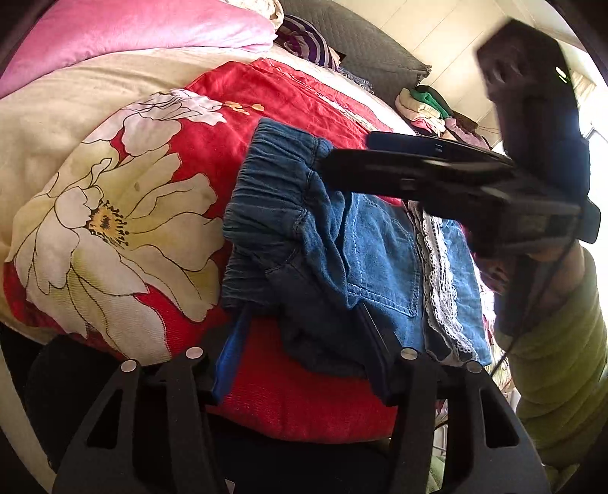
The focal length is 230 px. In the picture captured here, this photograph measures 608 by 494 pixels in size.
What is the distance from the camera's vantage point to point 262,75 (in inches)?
10.37

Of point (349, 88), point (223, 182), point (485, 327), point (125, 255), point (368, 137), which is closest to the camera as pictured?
point (125, 255)

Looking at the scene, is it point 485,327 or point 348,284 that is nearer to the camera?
point 348,284

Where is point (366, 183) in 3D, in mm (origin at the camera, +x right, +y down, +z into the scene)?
(26, -28, 91)

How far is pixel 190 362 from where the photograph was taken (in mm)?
66

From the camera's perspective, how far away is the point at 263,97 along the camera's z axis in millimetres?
261

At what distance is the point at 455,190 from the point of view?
64 millimetres

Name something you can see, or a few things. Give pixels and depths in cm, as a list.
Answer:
- red flowered blanket (236, 125): 19.1 cm

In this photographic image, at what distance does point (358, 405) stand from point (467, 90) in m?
3.013

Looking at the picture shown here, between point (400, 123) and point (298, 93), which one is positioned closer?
point (298, 93)

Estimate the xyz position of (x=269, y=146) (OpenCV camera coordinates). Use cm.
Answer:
(-1.7, -5.5, 11.4)

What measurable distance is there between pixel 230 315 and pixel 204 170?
0.307 ft

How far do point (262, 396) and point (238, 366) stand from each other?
0.71 inches

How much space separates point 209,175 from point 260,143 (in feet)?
0.152

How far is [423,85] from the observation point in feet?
4.717

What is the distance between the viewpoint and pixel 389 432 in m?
0.129

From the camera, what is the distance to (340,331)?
11.2 centimetres

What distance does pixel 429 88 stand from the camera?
134.8 cm
